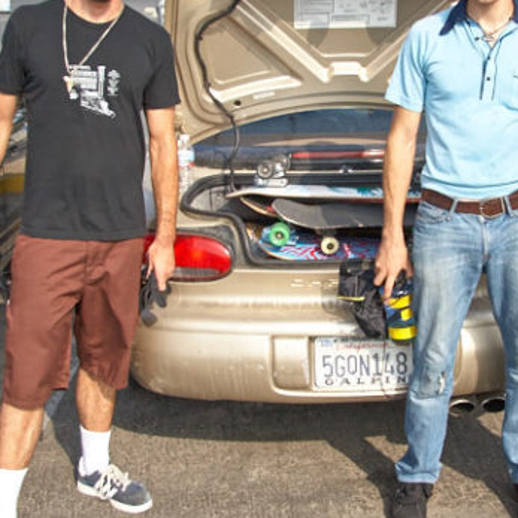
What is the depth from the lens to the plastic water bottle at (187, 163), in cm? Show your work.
Edges: (182, 133), (186, 191)
Real size across the line of sight ≈ 23.7 cm
Size in the image = √((186 − 182)² + (191 − 133)²) = 58 px
Focal length ≈ 980 px
Depth = focal length × real size / size in the image = 980 × 23.7 / 58 = 400.4 cm
